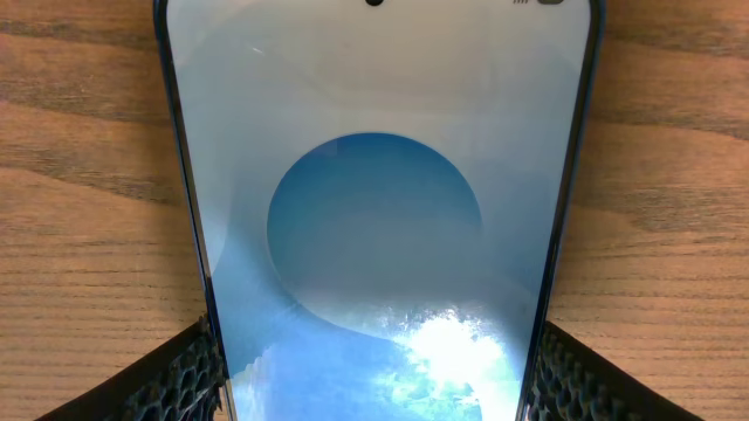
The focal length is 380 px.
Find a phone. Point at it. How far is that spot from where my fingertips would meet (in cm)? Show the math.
Where the fingertips would meet: pixel (373, 345), depth ≈ 9.5 cm
Phone: pixel (378, 116), depth ≈ 7.0 cm
Forward = object depth − fingertip depth = 7.0 − 9.5 = -2.5 cm
Right of the fingertips ≈ 0.1 cm
Down from the fingertips ≈ -5.1 cm
Distance = √(forward² + right² + down²) = √((-2.5)² + 0.1² + (-5.1)²) = 5.7 cm
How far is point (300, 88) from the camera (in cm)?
6.8
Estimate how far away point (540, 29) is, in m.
0.064
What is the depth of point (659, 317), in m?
0.093
